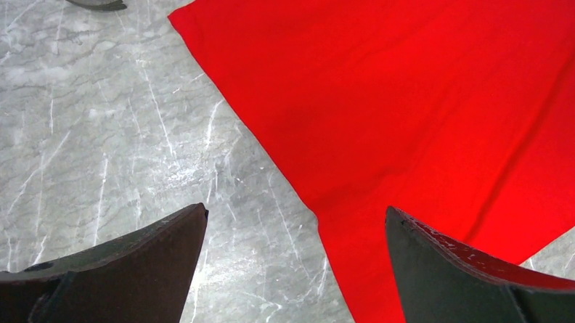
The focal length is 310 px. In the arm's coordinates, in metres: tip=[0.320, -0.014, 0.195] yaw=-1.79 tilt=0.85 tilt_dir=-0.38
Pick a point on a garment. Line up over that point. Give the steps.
Garment: pixel (424, 107)
Where the gripper would land: (269, 183)
Gap right in the picture: about 0.171 m
Gap up in the picture: about 0.086 m
Picture right, in the arm's axes = (cos(yaw), sin(yaw)) = (cos(-1.79), sin(-1.79)) = (-0.217, -0.976)
Picture up, in the arm's axes = (-sin(yaw), cos(yaw)) = (0.976, -0.217)
Move = gap right * picture right + gap up * picture up = 0.171 * (-0.217, -0.976) + 0.086 * (0.976, -0.217) = (0.047, -0.186) m
Target = tip + move = (0.320, -0.014) + (0.047, -0.186) = (0.367, -0.200) m
Length of the move = sqrt(0.047^2 + (-0.186)^2) = 0.192 m
Lined up to begin with (within 0.02 m)? 0.192 >= 0.02, so no
